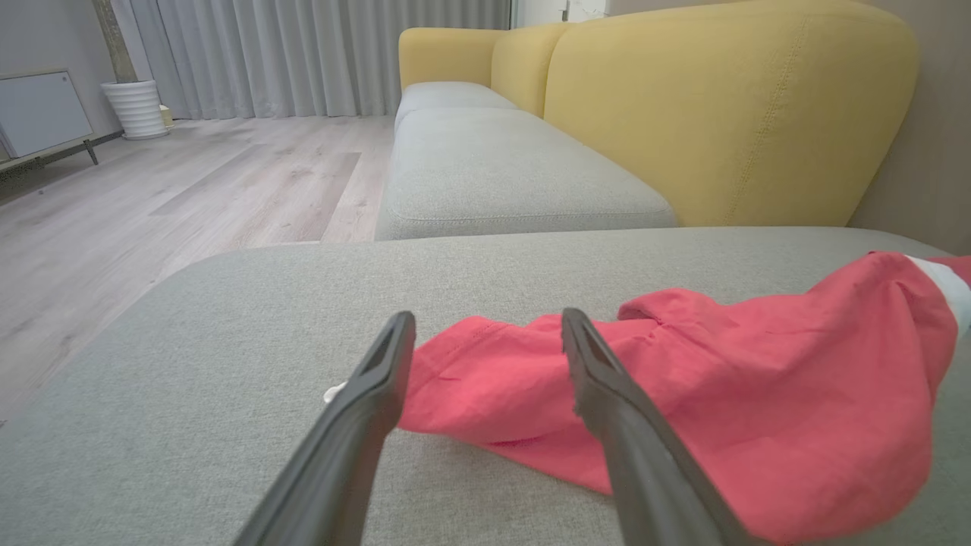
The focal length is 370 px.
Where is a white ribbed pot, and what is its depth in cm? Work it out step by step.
Position in the image: (133, 97)
Opposite edges: (116, 114), (159, 102)
Size in pixels = √((159 - 116)² + (114 - 102)²) = 45 px
True size ≈ 28.9 cm
Depth = focal length · true size / size in pixels = 370 · 28.9 / 45 = 237.6 cm
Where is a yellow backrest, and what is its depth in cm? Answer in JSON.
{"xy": [740, 99], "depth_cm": 59.6}
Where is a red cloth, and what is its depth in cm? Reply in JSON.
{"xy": [790, 380], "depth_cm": 20.3}
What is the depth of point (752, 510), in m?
0.166
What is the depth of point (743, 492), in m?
0.174
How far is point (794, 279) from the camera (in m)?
0.374
